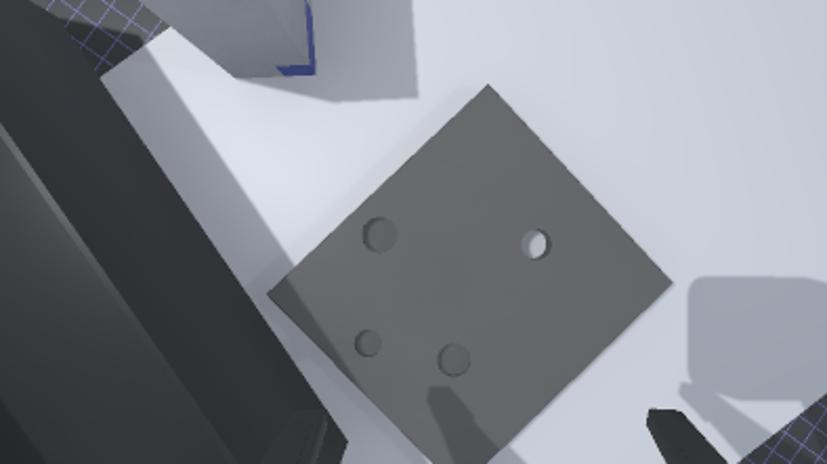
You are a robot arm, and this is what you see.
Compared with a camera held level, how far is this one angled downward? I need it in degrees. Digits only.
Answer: 89
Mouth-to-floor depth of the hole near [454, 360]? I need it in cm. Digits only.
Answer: 0.3
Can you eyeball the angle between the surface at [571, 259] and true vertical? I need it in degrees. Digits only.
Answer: 90
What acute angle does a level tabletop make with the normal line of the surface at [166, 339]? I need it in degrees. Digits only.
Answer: 1
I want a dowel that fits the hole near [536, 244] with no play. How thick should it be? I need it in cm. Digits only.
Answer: 1.2
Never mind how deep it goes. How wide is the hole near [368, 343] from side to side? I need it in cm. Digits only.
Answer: 1.0
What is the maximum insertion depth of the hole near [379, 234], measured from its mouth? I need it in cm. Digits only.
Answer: 0.4
